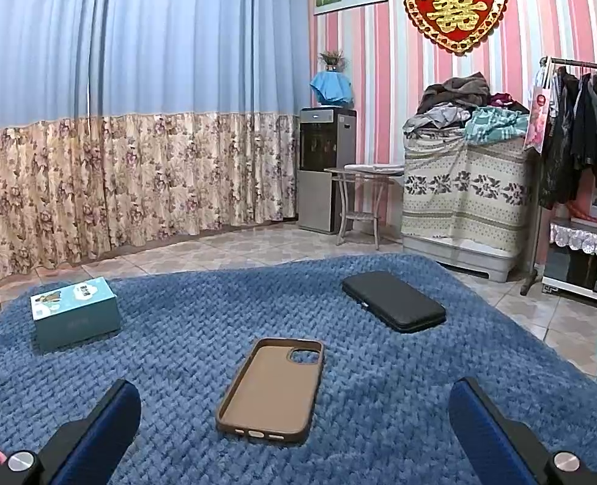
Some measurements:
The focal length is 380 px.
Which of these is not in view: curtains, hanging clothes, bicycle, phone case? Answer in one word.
Bicycle
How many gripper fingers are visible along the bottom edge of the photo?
There are two gripper fingers.
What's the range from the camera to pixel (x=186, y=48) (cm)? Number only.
239
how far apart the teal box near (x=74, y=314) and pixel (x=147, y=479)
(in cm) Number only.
24
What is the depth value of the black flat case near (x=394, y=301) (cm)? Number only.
48
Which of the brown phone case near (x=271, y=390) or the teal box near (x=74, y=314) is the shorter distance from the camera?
brown phone case
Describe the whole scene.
A textured blue cover is spread out in the foreground, with a teal box, a brown phone case and a flat black case lying on it. Behind it is a room with a tiled floor, long blue and floral curtains, and a pink striped wall with a red and gold decoration. Along the wall are a water dispenser, a small table, a covered appliance piled with cloth, and a rack of dark clothes.
